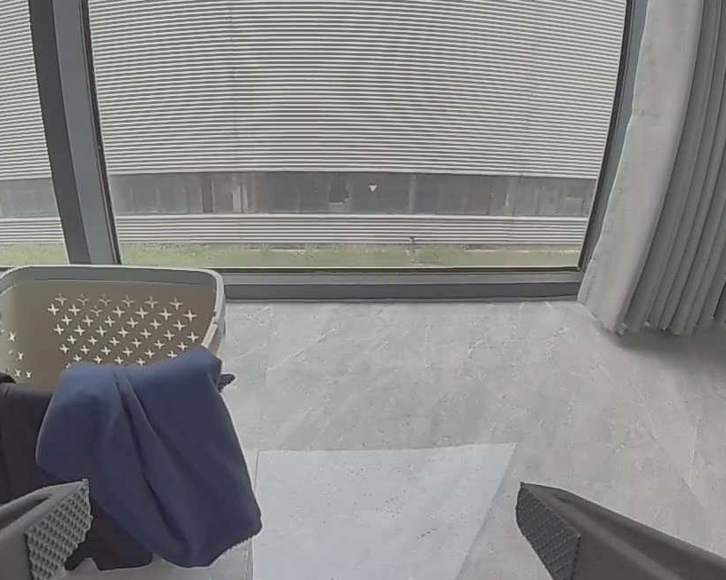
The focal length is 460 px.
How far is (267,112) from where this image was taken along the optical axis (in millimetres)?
1097

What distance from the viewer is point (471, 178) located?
1264 mm

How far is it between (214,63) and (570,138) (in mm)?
992

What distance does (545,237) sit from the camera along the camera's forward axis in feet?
4.58

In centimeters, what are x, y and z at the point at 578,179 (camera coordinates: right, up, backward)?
(64.8, 31.6, -131.2)

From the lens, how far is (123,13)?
2.989 feet

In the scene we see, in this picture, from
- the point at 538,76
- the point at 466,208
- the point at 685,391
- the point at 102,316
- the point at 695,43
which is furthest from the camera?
the point at 466,208

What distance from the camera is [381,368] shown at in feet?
3.45

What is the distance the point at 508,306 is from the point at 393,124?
605 millimetres

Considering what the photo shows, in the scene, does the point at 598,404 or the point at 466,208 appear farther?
the point at 466,208

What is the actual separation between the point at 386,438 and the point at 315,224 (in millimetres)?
640

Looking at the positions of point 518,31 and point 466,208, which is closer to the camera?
point 518,31

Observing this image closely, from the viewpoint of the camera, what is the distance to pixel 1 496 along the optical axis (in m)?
0.45

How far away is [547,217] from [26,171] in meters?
1.52

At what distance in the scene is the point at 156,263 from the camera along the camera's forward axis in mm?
1256

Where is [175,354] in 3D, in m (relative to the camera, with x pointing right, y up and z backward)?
(-0.304, -0.110, -0.715)

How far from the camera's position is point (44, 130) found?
34.44 inches

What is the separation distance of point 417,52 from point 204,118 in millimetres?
564

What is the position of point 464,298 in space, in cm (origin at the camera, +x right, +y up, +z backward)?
(29.3, -2.7, -134.2)

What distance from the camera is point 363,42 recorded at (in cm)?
104.4

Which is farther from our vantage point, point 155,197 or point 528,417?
point 155,197

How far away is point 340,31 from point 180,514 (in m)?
1.05

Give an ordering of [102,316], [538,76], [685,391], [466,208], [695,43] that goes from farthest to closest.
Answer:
[466,208], [538,76], [685,391], [695,43], [102,316]
